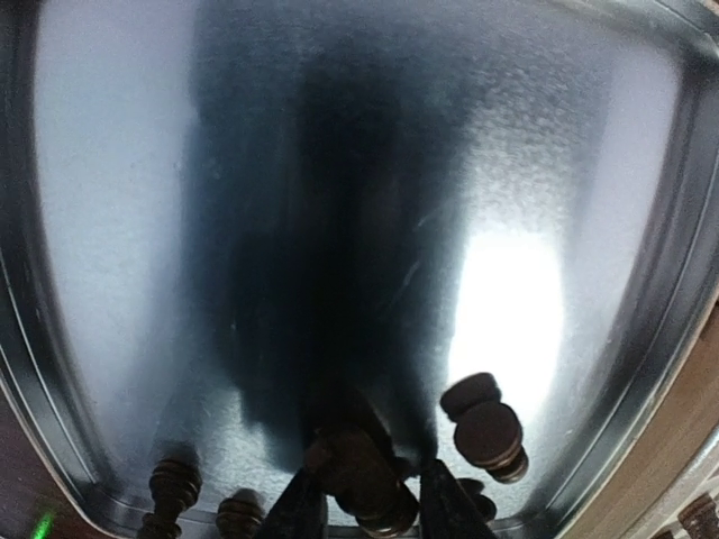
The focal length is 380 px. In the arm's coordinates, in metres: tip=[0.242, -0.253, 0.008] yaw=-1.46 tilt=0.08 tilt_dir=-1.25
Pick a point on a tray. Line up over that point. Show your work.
Tray: at (398, 199)
Spot straight below the gripper: (373, 475)
Offset right in the picture ≈ 0.004 m
Offset up in the picture ≈ 0.073 m
Picture right, in the arm's axes = (cos(yaw), sin(yaw)) = (cos(-1.46), sin(-1.46)) = (0.111, -0.994)
Picture up, in the arm's axes = (-sin(yaw), cos(yaw)) = (0.994, 0.111)
Move = offset right × picture right + offset up × picture up = 0.004 × (0.111, -0.994) + 0.073 × (0.994, 0.111) = (0.073, 0.004) m
New position = tip + move = (0.242, -0.253) + (0.073, 0.004) = (0.315, -0.249) m
Distance to move = √(0.073² + 0.004²) = 0.073 m
Lined up before the move (within 0.02 m)? 0.073 ≥ 0.02, so no
